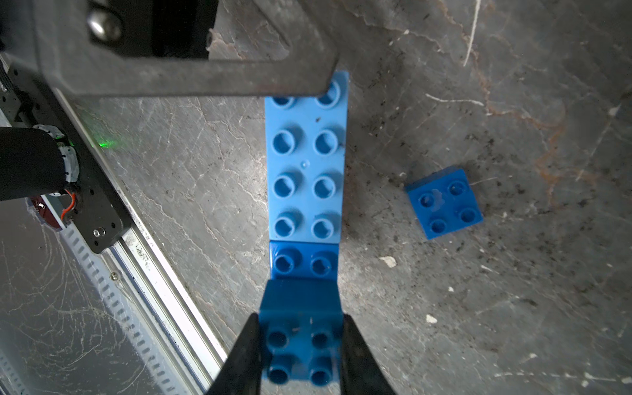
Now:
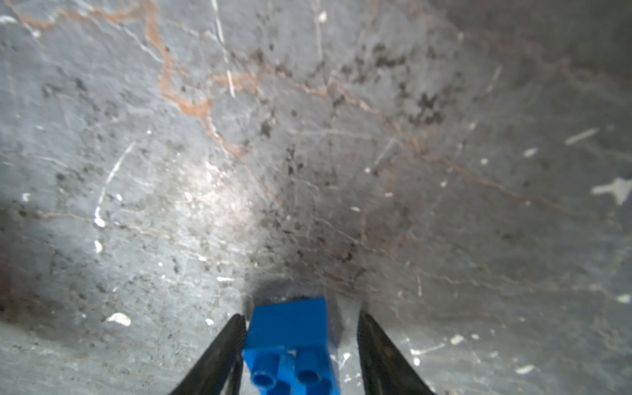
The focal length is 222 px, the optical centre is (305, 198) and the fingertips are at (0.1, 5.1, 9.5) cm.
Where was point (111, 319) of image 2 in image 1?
[383, 258]
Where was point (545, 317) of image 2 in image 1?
out of view
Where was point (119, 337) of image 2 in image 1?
[376, 272]
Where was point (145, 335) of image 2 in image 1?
[396, 278]
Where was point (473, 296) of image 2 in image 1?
out of view
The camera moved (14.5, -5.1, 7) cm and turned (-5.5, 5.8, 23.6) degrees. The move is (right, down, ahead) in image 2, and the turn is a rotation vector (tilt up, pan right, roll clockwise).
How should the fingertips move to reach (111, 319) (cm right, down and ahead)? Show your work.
Same point in image 1: (383, 258)
Lens distortion: small
Without the rotation = (383, 258) rotated by (5.5, -5.8, -23.6) degrees = (370, 205)
Disparity in x = 370 - 111 = 259 px
Pixels from centre = 370 - 305 = 65 px
Depth = (focal length · move right - pixels from centre · move ahead) / disparity = (222 · 14.5 - 65 · 7) / 259 = (3219 - 455) / 259 = 2764 / 259 = 10.7 cm
Right of the camera ≈ -9.4 cm
Down from the camera ≈ 5.5 cm
Offset = (right, down, depth) - fingertips = (-9.4, 5.5, 10.7) - (0.1, 5.1, 9.5) = (-9.5, 0.4, 1.2) cm
Between the fingers? no
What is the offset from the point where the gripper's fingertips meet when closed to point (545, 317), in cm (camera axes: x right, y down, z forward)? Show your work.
Same point in image 1: out of view, so can't triangulate
Estimated depth ≈ 8.9 cm
Right of the camera ≈ 9.7 cm
Down from the camera ≈ 4.5 cm
Offset = (right, down, depth) - fingertips = (9.7, 4.5, 8.9) - (0.1, 5.1, 9.5) = (9.6, -0.6, -0.6) cm
Between the fingers? no
